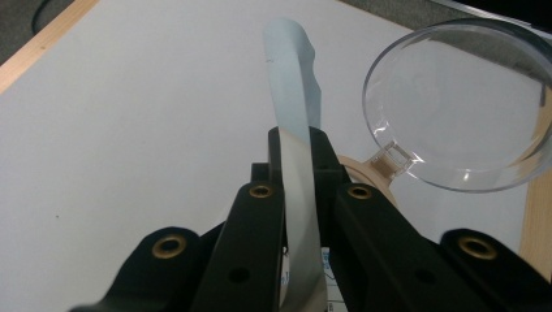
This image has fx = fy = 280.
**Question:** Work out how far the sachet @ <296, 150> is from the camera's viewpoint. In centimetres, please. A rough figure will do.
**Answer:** 9 centimetres.

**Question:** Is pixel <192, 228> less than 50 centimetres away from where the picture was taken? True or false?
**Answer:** True.

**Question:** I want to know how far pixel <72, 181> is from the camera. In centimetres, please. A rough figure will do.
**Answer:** 25 centimetres.

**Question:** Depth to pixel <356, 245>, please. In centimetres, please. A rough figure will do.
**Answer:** 7 centimetres.

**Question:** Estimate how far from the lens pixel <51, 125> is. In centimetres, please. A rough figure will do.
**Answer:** 27 centimetres.

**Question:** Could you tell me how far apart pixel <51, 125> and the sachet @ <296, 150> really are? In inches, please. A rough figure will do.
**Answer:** 11 inches.

